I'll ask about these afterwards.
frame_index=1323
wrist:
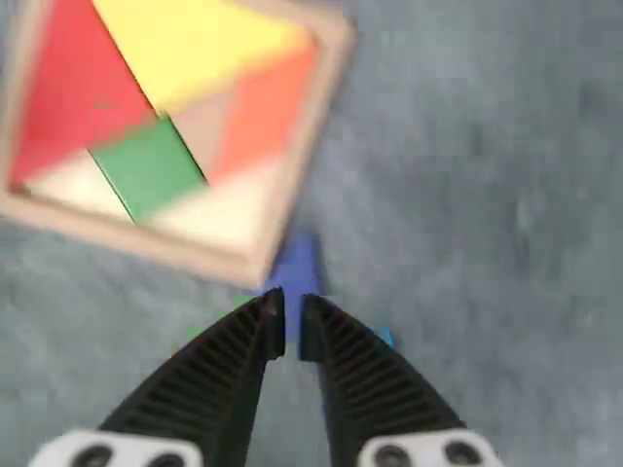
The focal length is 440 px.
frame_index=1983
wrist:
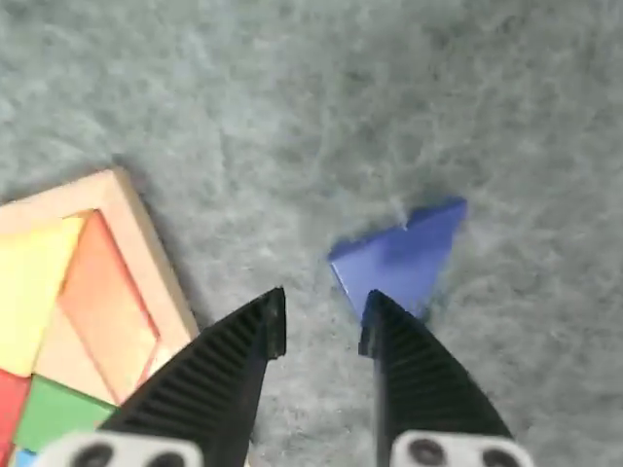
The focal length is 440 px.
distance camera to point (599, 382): 0.154 m
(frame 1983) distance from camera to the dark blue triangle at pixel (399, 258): 0.145 m
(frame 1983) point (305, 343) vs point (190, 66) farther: point (305, 343)
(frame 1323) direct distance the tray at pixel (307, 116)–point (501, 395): 0.167 m
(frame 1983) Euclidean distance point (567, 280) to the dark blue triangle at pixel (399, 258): 0.054 m
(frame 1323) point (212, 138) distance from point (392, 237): 0.090 m
